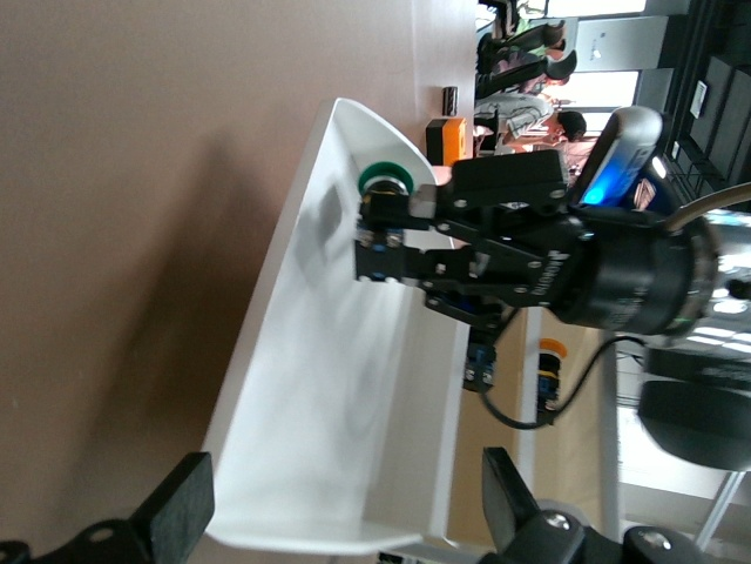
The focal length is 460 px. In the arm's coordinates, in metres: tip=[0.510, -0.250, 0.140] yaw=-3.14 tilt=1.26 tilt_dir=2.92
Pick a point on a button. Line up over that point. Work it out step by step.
Button: at (385, 179)
Spot straight below the gripper: (48, 396)
Error right in the picture ≈ 0.160 m
Error up in the picture ≈ 0.088 m
Picture right, in the arm's axes = (cos(yaw), sin(yaw)) = (cos(-3.14), sin(-3.14)) = (-1.000, -0.002)
Picture up, in the arm's axes = (-sin(yaw), cos(yaw)) = (0.002, -1.000)
Move = error right * picture right + error up * picture up = 0.160 * (-1.000, -0.002) + 0.088 * (0.002, -1.000) = (-0.160, -0.088) m
Target = tip + move = (0.510, -0.250) + (-0.160, -0.088) = (0.350, -0.338) m
Length of the move = sqrt((-0.160)^2 + (-0.088)^2) = 0.183 m
Lined up already (within 0.02 m)? 0.183 >= 0.02, so no
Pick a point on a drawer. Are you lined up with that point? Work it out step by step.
Drawer: at (339, 389)
Spot straight below the gripper: (48, 396)
Error right in the picture ≈ 0.156 m
Error up in the picture ≈ -0.069 m
Picture right, in the arm's axes = (cos(yaw), sin(yaw)) = (cos(-3.14), sin(-3.14)) = (-1.000, -0.002)
Picture up, in the arm's axes = (-sin(yaw), cos(yaw)) = (0.002, -1.000)
Move = error right * picture right + error up * picture up = 0.156 * (-1.000, -0.002) + (-0.069) * (0.002, -1.000) = (-0.156, 0.069) m
Target = tip + move = (0.510, -0.250) + (-0.156, 0.069) = (0.354, -0.181) m
Length of the move = sqrt((-0.156)^2 + 0.069^2) = 0.171 m
Lined up (within 0.02 m)? 0.171 >= 0.02, so no
